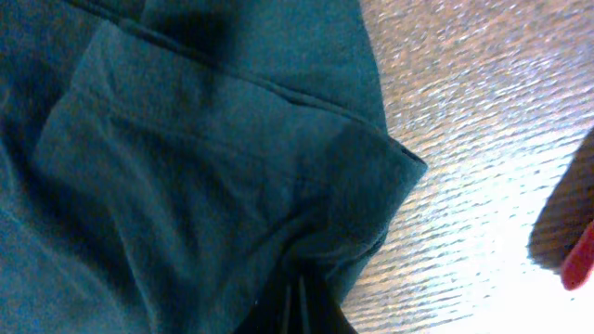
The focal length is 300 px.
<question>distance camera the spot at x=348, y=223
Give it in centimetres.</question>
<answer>9.1 cm</answer>
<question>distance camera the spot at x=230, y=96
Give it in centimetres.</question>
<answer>9.6 cm</answer>
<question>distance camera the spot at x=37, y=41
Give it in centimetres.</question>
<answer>10.8 cm</answer>
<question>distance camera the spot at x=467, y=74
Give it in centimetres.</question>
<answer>8.2 cm</answer>
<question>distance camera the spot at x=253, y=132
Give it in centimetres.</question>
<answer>9.5 cm</answer>
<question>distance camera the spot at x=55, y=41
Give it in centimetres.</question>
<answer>10.7 cm</answer>
